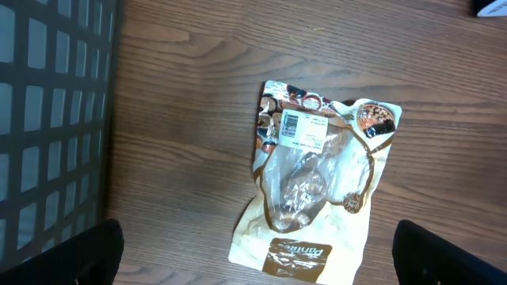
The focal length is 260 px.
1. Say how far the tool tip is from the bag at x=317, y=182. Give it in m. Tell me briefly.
About 0.211 m.
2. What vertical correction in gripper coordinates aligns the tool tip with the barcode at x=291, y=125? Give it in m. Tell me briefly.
Move the gripper 0.034 m down.
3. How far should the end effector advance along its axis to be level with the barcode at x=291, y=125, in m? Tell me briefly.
The barcode at x=291, y=125: 0.191 m.
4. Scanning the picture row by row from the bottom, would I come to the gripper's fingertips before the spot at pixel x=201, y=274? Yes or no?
No.
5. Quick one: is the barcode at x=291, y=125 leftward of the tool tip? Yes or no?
no
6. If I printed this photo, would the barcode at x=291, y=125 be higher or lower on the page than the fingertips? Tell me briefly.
In the photo, the barcode at x=291, y=125 appears higher than the fingertips.
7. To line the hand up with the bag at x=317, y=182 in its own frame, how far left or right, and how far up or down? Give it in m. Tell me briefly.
Move 0.071 m right and 0.097 m down.
